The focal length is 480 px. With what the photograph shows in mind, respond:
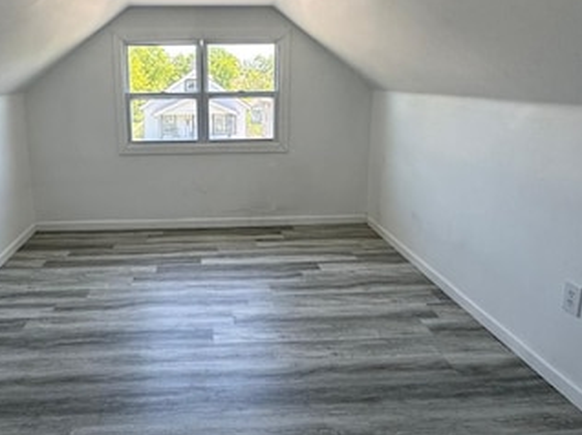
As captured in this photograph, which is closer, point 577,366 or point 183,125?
point 577,366

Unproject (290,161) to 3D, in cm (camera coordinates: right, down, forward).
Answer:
(-4, -53, 446)

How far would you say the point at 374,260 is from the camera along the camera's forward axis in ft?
12.4

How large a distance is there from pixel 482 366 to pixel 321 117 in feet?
8.47

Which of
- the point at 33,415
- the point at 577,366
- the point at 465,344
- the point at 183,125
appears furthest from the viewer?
the point at 183,125

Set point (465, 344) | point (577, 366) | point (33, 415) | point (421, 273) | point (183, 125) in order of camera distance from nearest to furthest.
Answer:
point (33, 415) → point (577, 366) → point (465, 344) → point (421, 273) → point (183, 125)

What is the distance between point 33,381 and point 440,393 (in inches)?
70.0

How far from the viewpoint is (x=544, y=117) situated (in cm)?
232

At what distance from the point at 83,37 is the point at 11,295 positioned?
6.47 feet

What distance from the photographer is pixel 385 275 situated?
350 centimetres

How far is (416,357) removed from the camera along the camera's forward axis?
250 centimetres

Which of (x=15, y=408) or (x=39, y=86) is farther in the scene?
(x=39, y=86)

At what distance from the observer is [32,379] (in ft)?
6.89

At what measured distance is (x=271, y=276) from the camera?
132 inches

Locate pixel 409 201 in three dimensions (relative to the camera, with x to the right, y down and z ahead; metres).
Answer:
(0.86, -0.14, 3.84)

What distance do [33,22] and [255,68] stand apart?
217 cm

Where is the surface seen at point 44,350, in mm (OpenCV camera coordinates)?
(-1247, 663, 2328)

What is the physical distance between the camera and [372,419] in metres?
2.04

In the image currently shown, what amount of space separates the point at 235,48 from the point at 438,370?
9.99 feet

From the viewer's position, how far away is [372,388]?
88.0 inches

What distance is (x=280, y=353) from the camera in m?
2.44

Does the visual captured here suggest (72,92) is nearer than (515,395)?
No

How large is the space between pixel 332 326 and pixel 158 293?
43.3 inches
